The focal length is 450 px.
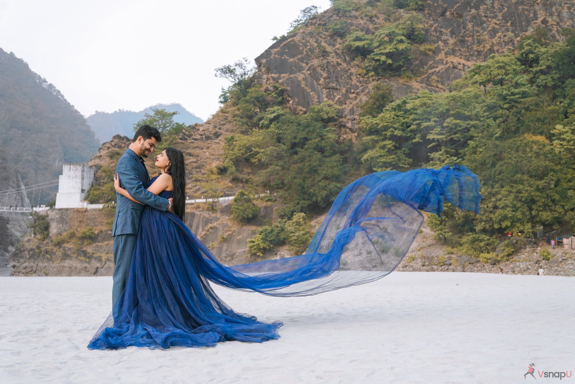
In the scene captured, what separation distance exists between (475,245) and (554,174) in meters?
4.17

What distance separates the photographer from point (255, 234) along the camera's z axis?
82.2ft

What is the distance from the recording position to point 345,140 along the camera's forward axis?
29766mm

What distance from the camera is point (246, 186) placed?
2955 cm

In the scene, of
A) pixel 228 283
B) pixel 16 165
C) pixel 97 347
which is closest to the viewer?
pixel 97 347

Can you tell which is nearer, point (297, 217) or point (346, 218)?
point (346, 218)

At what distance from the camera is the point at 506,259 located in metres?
18.2

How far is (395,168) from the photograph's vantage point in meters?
25.7

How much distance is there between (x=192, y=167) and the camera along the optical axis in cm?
3114

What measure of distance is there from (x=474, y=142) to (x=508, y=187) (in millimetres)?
4489

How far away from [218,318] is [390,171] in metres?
2.85

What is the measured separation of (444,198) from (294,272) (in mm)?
1945

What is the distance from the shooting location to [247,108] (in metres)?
33.8

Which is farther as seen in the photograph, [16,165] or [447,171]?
[16,165]

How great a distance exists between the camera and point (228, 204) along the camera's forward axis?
2726 centimetres

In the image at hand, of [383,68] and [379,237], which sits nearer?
[379,237]

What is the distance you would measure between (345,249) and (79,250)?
26.6 meters

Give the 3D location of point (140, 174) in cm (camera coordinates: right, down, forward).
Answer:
(-145, -17, 441)

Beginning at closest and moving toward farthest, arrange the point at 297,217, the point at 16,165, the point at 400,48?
the point at 297,217
the point at 400,48
the point at 16,165

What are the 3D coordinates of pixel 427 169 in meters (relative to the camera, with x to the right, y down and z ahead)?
(1.65, -0.26, 5.27)

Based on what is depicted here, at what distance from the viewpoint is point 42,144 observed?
6641 centimetres

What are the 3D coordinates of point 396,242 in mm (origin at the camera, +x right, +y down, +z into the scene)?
(1251, 581, 5114)

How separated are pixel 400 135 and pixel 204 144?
15.3 meters
